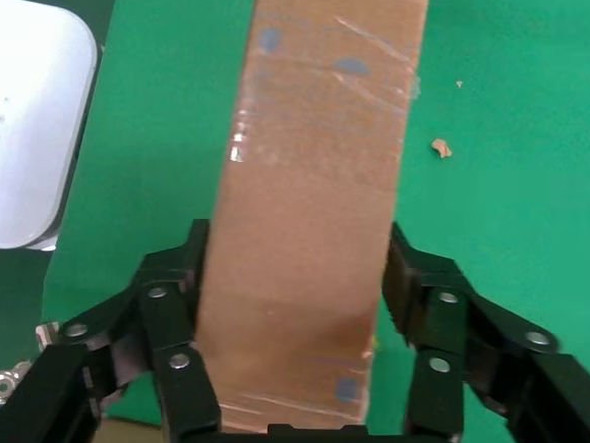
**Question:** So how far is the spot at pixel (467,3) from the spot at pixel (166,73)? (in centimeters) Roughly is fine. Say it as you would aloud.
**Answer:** twenty-seven centimetres

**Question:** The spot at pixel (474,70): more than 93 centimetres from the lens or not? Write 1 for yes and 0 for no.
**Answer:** 0

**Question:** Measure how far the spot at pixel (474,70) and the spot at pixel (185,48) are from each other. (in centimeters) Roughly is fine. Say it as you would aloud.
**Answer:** twenty-five centimetres

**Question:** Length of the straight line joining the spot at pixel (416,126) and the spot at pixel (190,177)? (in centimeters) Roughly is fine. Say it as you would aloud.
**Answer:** twenty centimetres

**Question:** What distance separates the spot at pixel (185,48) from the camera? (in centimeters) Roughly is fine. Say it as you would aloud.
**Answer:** thirty-nine centimetres

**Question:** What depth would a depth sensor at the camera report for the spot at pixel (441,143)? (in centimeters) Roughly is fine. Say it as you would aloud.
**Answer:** thirty-seven centimetres

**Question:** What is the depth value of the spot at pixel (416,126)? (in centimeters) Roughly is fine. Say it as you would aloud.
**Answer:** thirty-eight centimetres

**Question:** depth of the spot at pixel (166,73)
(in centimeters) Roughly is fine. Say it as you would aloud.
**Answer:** thirty-nine centimetres

